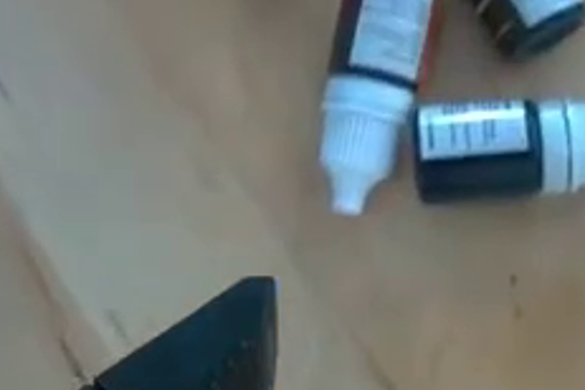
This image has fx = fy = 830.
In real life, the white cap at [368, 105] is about 0.025 m long.
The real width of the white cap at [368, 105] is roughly 0.014 m.
